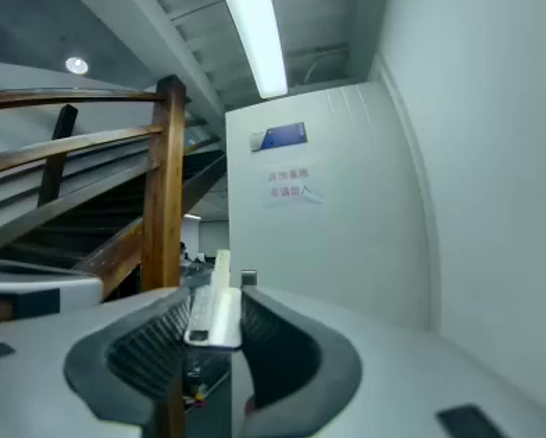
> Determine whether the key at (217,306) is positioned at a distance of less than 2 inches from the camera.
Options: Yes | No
No
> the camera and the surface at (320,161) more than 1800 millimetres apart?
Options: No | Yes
No
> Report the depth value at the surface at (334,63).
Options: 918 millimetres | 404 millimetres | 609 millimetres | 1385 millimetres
1385 millimetres
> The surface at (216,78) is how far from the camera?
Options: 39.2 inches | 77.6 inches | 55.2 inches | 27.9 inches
55.2 inches
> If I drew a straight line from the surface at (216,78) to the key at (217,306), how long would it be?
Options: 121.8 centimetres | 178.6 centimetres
178.6 centimetres
